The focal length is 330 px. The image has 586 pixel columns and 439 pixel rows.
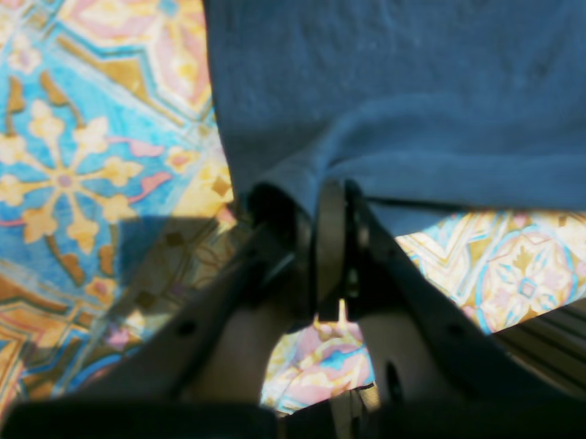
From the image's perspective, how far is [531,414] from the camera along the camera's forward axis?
3.7cm

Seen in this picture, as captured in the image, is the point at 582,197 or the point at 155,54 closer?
the point at 155,54

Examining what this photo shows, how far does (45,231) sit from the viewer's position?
15.7 cm

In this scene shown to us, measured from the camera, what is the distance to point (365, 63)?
161mm

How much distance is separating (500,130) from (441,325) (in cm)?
16.9

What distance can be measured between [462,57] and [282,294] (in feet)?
0.541

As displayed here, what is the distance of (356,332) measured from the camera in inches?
7.52

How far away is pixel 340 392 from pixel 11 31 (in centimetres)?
23.5

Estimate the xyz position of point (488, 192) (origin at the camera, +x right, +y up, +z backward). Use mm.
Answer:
(113, 16, -180)

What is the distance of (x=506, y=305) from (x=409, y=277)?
0.186 metres

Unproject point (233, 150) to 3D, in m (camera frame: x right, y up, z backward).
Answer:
(-0.027, 0.032, -0.161)

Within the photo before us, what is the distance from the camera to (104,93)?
15.4 centimetres

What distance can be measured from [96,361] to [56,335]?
0.84 inches

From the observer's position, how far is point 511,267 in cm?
20.8

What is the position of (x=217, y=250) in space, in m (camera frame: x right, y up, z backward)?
(-0.037, -0.015, -0.170)

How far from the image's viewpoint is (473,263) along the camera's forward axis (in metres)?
0.202

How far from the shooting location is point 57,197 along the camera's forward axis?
0.156 meters

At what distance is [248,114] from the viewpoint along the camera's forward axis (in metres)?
0.155

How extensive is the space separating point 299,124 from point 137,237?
9.3 centimetres

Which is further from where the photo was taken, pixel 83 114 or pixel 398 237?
pixel 398 237
